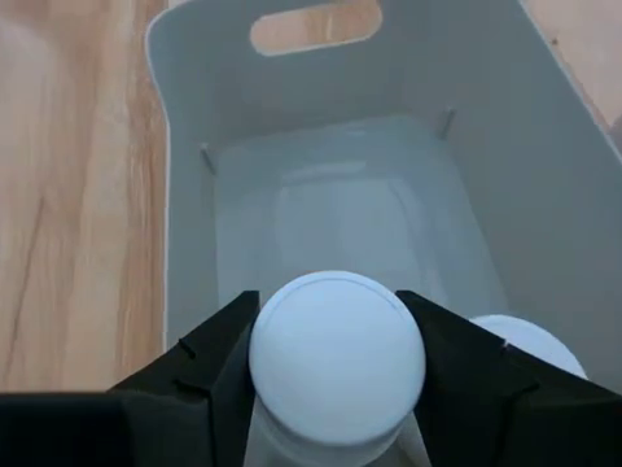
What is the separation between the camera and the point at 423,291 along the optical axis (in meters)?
0.185

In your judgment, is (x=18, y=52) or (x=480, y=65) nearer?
(x=480, y=65)

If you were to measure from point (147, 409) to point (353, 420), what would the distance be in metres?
0.045

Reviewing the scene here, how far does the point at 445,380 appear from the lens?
7.8 cm

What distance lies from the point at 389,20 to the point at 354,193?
7.9 cm

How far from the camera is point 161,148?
9.20 inches

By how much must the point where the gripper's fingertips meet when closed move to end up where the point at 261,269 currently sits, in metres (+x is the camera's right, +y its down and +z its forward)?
(-0.027, -0.002, 0.085)

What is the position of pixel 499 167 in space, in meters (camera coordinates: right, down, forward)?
(0.079, -0.028, 0.181)

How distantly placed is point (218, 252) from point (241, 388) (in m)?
0.126

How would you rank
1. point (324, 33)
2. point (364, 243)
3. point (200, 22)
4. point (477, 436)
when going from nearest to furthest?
point (477, 436)
point (200, 22)
point (364, 243)
point (324, 33)

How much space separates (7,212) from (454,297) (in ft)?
0.772

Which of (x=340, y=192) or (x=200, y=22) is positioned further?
(x=340, y=192)

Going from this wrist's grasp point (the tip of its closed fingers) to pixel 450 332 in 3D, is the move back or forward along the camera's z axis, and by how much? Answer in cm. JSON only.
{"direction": "back", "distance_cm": 2.9}

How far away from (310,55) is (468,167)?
9.1cm

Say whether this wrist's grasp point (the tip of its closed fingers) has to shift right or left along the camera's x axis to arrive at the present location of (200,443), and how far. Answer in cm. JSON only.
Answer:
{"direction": "left", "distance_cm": 1.9}

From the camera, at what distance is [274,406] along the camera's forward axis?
7.5cm

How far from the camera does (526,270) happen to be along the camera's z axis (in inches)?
6.69

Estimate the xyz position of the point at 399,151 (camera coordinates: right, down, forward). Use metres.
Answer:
(0.046, -0.043, 0.222)

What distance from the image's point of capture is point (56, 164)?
0.234 meters

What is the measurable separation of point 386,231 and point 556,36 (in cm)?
16.9

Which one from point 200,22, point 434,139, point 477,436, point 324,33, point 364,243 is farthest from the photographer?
point 324,33

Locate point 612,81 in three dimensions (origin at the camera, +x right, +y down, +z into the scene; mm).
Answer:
(163, -83, 237)

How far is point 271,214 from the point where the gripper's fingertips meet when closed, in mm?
105

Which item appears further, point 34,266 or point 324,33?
point 324,33

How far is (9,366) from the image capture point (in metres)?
0.178

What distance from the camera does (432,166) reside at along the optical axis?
217mm

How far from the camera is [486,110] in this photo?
18.5 cm
